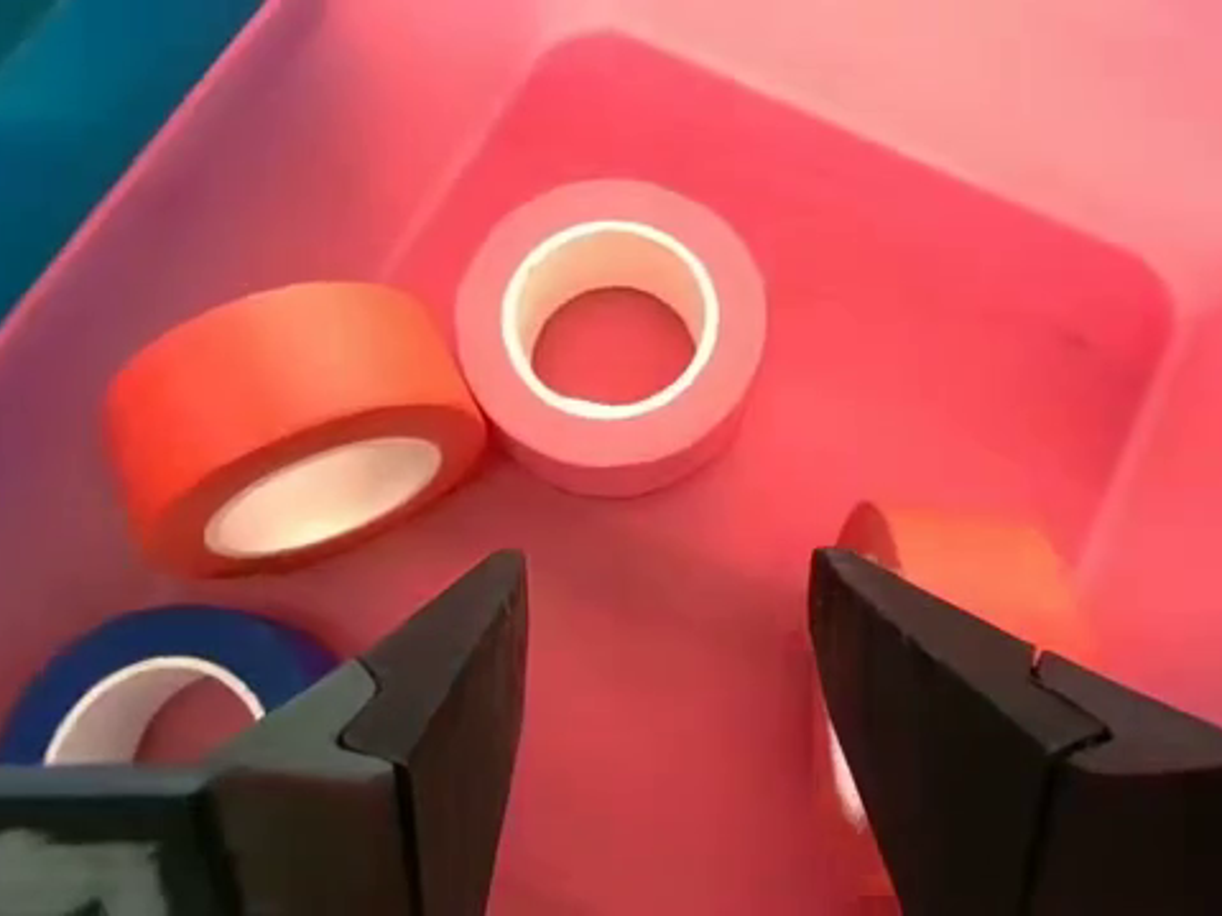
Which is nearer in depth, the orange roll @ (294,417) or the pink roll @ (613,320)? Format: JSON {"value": "orange roll"}
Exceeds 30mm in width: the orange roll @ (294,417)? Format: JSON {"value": true}
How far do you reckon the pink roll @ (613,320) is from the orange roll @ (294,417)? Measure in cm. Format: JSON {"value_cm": 8.4}
